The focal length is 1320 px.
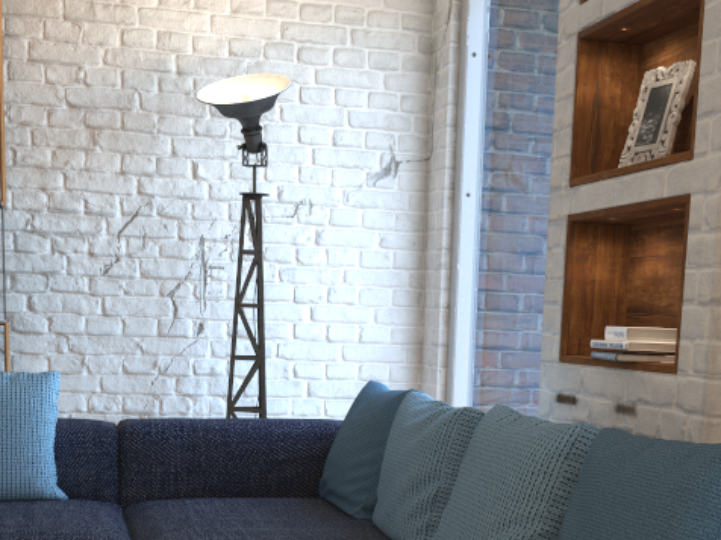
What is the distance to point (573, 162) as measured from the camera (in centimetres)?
347

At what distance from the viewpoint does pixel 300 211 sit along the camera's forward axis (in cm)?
531

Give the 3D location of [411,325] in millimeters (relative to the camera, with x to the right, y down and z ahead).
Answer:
(203, 225, 5393)

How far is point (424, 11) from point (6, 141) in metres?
1.65

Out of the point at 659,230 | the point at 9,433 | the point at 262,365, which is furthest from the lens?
the point at 262,365

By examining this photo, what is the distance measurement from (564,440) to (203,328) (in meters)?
2.88

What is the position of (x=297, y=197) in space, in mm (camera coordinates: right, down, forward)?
(-239, -265, 5304)

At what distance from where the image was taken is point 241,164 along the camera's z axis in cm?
526

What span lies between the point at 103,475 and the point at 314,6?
211 cm

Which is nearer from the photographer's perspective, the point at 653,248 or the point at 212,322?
the point at 653,248

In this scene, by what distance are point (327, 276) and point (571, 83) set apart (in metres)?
1.99

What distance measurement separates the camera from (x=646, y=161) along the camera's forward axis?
10.5 ft

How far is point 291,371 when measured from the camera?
5279 millimetres

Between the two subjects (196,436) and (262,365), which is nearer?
(196,436)

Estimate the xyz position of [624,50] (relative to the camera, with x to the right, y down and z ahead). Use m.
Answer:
(0.67, -0.54, 3.50)

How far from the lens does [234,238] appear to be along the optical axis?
5247 millimetres

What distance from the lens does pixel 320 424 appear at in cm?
431

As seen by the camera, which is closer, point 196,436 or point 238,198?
point 196,436

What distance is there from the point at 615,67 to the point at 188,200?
2.16m

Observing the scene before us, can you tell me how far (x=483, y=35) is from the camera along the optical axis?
514 centimetres

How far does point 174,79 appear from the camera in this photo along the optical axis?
17.1ft

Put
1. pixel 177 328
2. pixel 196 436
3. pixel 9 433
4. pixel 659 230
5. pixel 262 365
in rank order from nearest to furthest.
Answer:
1. pixel 659 230
2. pixel 9 433
3. pixel 196 436
4. pixel 262 365
5. pixel 177 328

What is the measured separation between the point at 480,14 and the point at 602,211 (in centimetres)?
204
